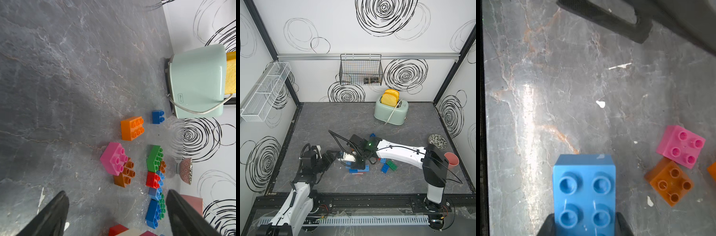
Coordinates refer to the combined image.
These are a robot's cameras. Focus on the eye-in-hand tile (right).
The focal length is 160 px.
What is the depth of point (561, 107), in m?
0.183
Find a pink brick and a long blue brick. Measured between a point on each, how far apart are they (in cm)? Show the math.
Pink brick: pixel (681, 146), depth ≈ 15.9 cm
Long blue brick: pixel (583, 183), depth ≈ 7.8 cm
Difference in the image plane ≈ 9.8 cm
Depth difference = 15.9 - 7.8 = 8.1 cm
Straight-line distance = √(difference in the image plane² + depth difference²) = √(9.8² + 8.1²) = 12.7 cm
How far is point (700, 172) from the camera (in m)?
0.176
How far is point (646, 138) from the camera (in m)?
0.179
